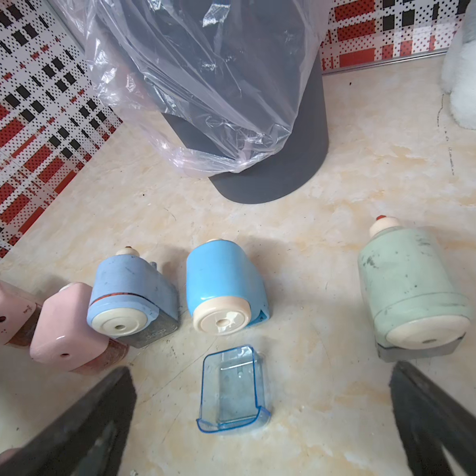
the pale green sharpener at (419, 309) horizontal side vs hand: Right
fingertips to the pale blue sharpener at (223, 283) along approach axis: 12 cm
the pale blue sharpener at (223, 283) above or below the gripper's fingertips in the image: Above
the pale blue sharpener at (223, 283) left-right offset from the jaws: Left 3 cm
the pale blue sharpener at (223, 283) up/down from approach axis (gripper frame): Down 5 cm
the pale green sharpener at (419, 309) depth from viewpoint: 16 cm
